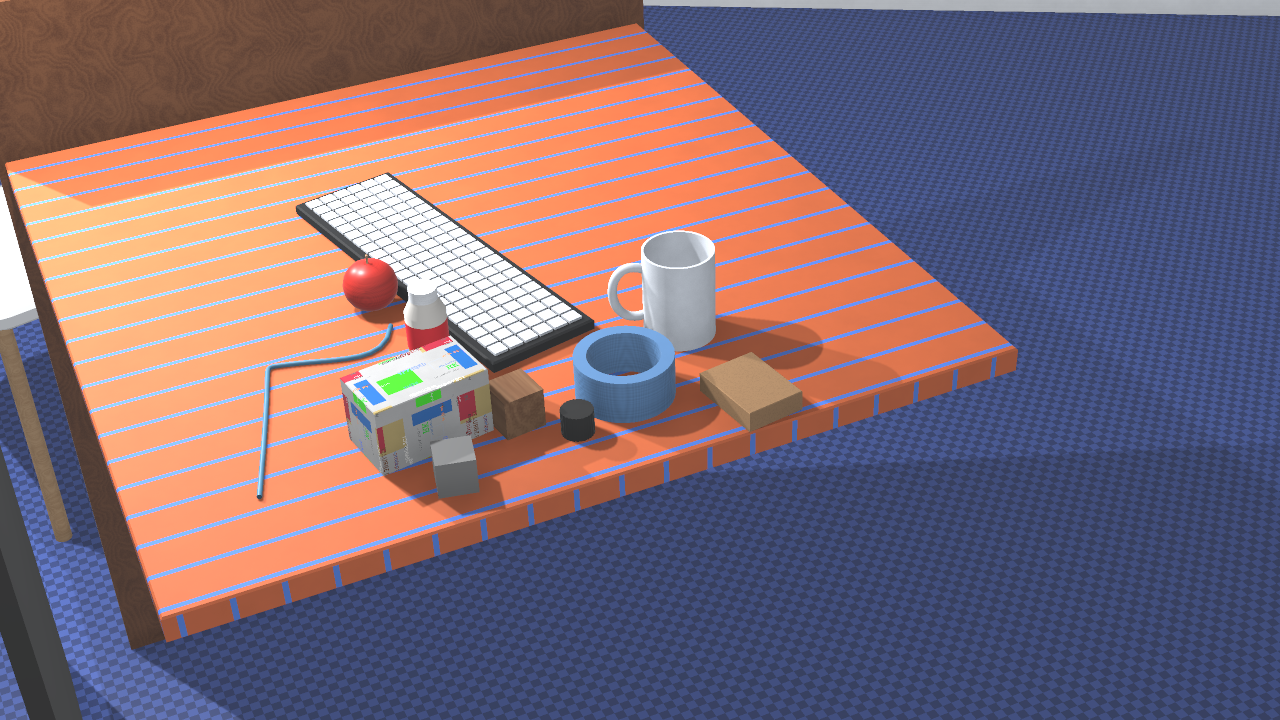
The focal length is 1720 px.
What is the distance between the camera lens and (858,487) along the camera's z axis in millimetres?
2971

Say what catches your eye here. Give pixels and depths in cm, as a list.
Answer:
- keyboard (459, 265): 193.5 cm
- block (454, 466): 160.6 cm

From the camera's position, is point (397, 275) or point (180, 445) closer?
point (180, 445)

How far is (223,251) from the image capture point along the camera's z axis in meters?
2.011

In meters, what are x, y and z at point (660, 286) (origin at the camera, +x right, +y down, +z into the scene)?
(0.021, -0.076, 1.771)

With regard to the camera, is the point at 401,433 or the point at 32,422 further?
the point at 32,422

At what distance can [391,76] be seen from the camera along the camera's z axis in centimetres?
238.2

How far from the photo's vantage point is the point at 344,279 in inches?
73.79

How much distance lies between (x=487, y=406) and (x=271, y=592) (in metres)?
0.285

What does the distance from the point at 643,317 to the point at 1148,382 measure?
5.471ft

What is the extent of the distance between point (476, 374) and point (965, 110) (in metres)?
2.708

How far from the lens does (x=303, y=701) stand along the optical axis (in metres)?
2.597

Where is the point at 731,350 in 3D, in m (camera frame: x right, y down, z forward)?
(0.096, -0.010, 1.810)

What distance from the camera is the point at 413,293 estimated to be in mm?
1750

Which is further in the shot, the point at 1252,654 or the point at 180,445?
the point at 1252,654

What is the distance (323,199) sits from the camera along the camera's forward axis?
6.792ft

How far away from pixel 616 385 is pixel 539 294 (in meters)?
0.234

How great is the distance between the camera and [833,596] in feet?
9.017
